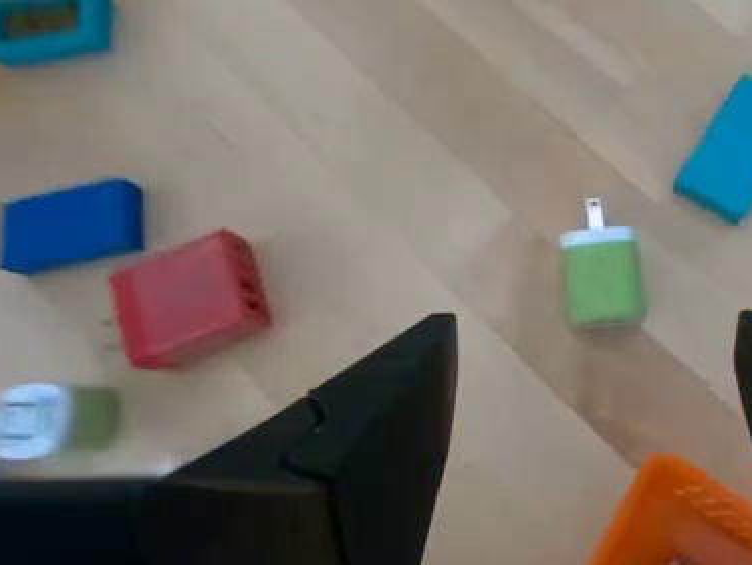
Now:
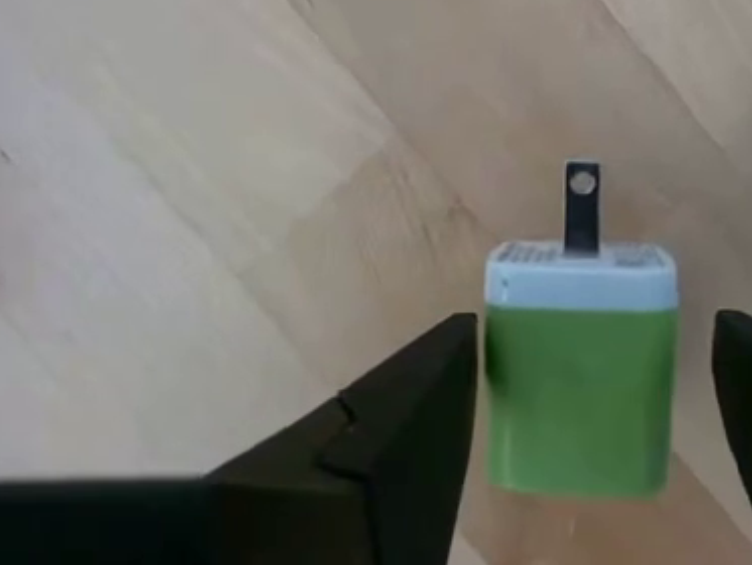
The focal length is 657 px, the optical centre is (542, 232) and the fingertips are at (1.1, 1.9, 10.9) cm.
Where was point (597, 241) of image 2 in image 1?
[601, 225]
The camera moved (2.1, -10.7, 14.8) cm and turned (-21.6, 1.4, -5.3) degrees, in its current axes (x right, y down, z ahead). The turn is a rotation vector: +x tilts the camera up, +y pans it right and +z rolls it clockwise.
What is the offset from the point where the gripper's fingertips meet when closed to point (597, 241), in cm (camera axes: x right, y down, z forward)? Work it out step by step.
In image 1: (601, 225)
Lens distortion: small
Without the rotation = (601, 225) rotated by (21.6, -1.4, 5.3) degrees = (601, -30)
Parallax in y = -30 − 241 = -271 px
Pixels from centre = -30 − 232 = -262 px
Depth = (focal length × move down − pixels from centre × move ahead) ÷ parallax = (657 × (-10.7) − (-262) × 14.8) ÷ (-271) = (-7029.9 − (-3877.6)) ÷ (-271) = -3152.3 ÷ (-271) = 11.6 cm
Right of the camera = (x − centre x) × depth ÷ focal length = (597 − 542) × 11.6 ÷ 657 = 1.0 cm
Down from the camera = (y − centre y) × depth ÷ focal length = (241 − 232) × 11.6 ÷ 657 = 0.2 cm
Offset = (right, down, depth) − fingertips = (1.0, 0.2, 11.6) − (1.1, 1.9, 10.9) = (-0.1, -1.7, 0.7) cm
Between the fingers? maybe
